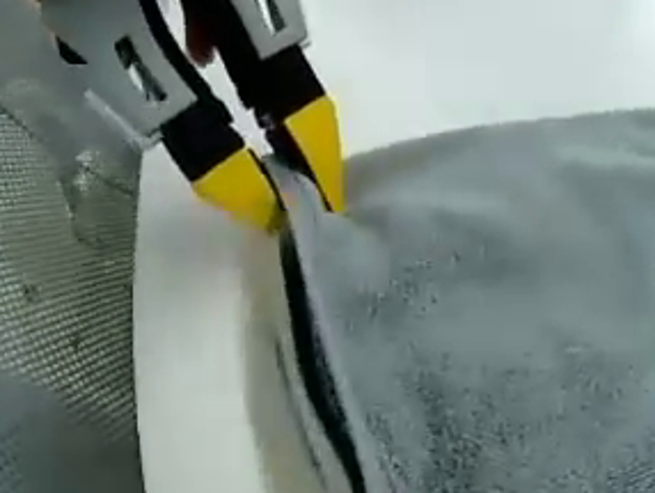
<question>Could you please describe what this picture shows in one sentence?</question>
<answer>A gripper with yellow-tipped fingers is pinching the edge of a grey piece of fabric lying on a white surface, with a mesh-like material visible at the left.</answer>
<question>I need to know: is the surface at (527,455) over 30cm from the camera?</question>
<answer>no</answer>
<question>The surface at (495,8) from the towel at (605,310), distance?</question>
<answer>approximately 32.3cm</answer>
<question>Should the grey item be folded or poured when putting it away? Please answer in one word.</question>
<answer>Folded</answer>
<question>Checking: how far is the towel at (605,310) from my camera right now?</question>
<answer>approximately 15.5cm</answer>
